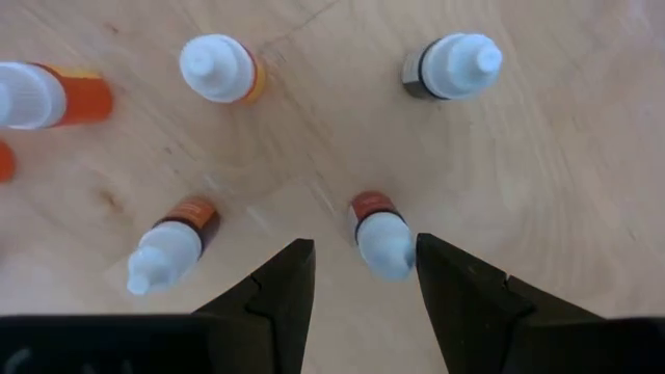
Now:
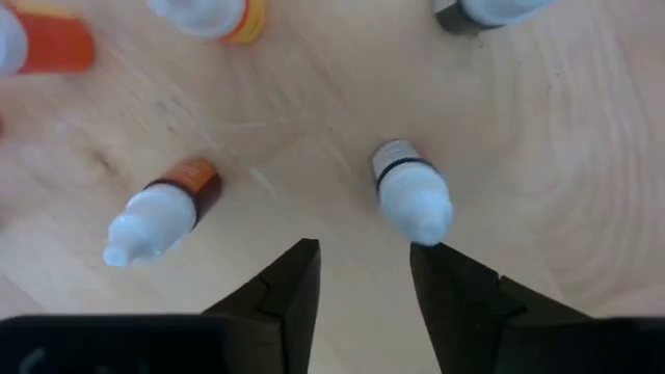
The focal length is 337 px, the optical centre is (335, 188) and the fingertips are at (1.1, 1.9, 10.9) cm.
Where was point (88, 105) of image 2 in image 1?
[102, 150]
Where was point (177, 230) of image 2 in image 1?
[187, 260]
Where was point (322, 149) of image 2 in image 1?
[310, 190]
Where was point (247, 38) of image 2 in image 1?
[251, 98]
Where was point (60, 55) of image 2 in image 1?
[87, 109]
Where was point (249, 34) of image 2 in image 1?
[254, 96]
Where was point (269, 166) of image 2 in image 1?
[263, 204]
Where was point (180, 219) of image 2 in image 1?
[189, 251]
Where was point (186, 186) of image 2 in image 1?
[193, 222]
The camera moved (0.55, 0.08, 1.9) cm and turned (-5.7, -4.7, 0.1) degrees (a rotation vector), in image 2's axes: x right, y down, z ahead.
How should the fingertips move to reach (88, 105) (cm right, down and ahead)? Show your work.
In image 1: (102, 150)
Lens distortion: small
Corrected for the turn = (102, 150) rotated by (5.7, 4.7, -0.1) degrees = (137, 119)
Shift in x = 137 - 88 = 49 px
Pixels from centre = 137 - 335 = -198 px
Depth = (focal length * move right - pixels from centre * move ahead) / shift = (337 * 0.55 - (-198) * 1.9) / 49 = (185.35 - (-376.2)) / 49 = 561.55 / 49 = 11.5 cm
Right of the camera ~ -8.6 cm
Down from the camera ~ -2.9 cm
From the fingertips = (right, down, depth) - fingertips = (-8.6, -2.9, 11.5) - (1.1, 1.9, 10.9) = (-9.7, -4.8, 0.6) cm
Is that point where the fingertips would close? no
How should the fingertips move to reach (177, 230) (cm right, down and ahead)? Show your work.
In image 1: (187, 260)
Lens distortion: small
Corrected for the turn = (187, 260) rotated by (5.7, 4.7, -0.1) degrees = (221, 224)
Shift in x = 221 - 177 = 44 px
Pixels from centre = 221 - 335 = -114 px
Depth = (focal length * move right - pixels from centre * move ahead) / shift = (337 * 0.55 - (-114) * 1.9) / 44 = (185.35 - (-216.6)) / 44 = 401.95 / 44 = 9.1 cm
Right of the camera = (x - centre x) * depth / focal length = (177 - 335) * 9.1 / 337 = -4.3 cm
Down from the camera = (y - centre y) * depth / focal length = (230 - 188) * 9.1 / 337 = 1.1 cm
From the fingertips = (right, down, depth) - fingertips = (-4.3, 1.1, 9.1) - (1.1, 1.9, 10.9) = (-5.4, -0.8, -1.8) cm
Is that point where the fingertips would close? no
